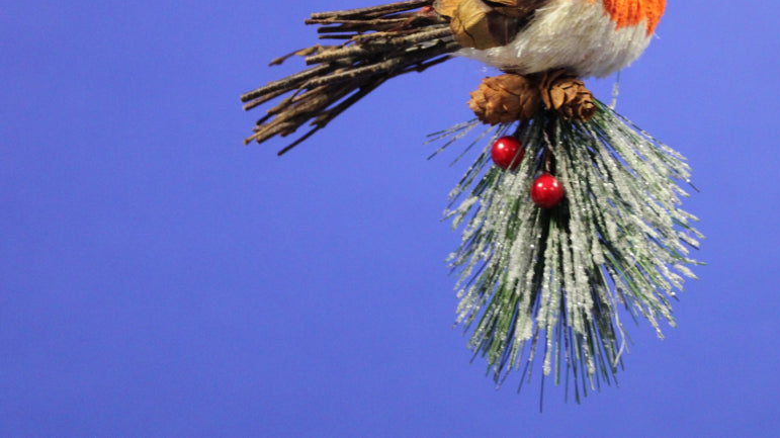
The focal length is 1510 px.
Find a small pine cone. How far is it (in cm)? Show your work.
Position in the image: (505, 99)
Endpoints: (467, 103), (540, 96)
Apparent size = √((540 - 467)² + (103 - 96)²) = 73 px
Physical size ≈ 2.4 cm
Depth = focal length × physical size / apparent size = 1510 × 2.4 / 73 = 49.6 cm
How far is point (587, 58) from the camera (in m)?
0.490
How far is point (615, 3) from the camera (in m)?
0.481
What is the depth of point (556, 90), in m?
0.492
